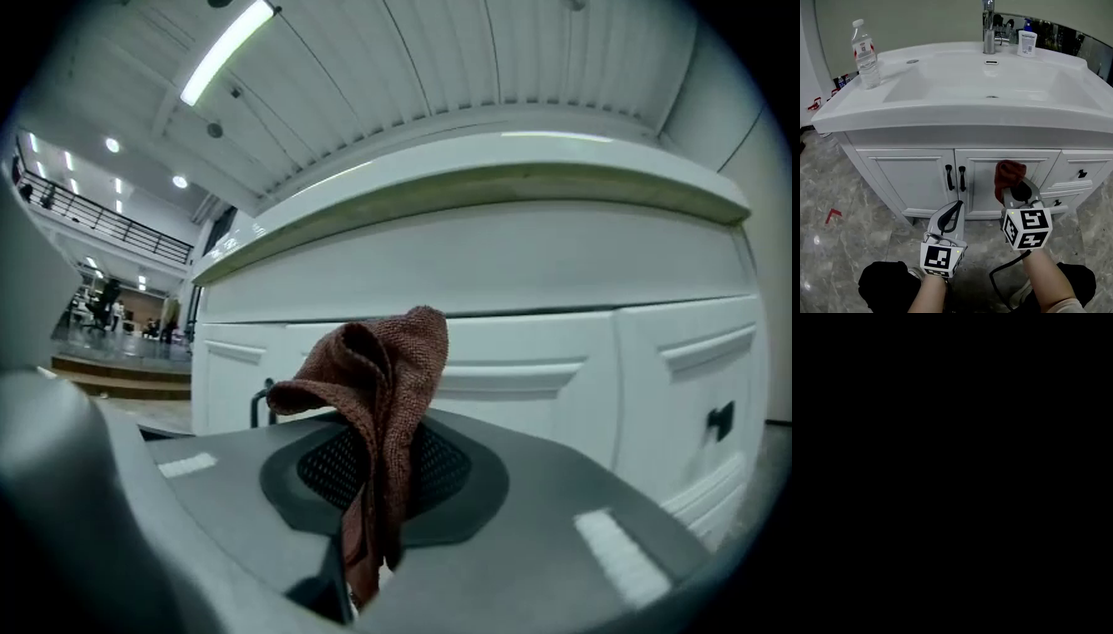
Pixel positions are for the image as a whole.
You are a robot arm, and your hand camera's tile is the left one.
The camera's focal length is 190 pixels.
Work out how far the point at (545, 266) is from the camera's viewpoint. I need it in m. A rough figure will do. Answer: 0.11
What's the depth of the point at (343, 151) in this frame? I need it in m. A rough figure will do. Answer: 1.73
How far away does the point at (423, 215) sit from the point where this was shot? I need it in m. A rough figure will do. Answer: 0.15
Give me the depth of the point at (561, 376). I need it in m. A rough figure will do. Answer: 0.10
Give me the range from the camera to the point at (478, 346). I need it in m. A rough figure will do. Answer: 0.12
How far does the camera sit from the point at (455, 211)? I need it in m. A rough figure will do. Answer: 0.14
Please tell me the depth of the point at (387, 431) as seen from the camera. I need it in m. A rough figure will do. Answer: 0.08
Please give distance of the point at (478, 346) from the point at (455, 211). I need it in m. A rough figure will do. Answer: 0.11
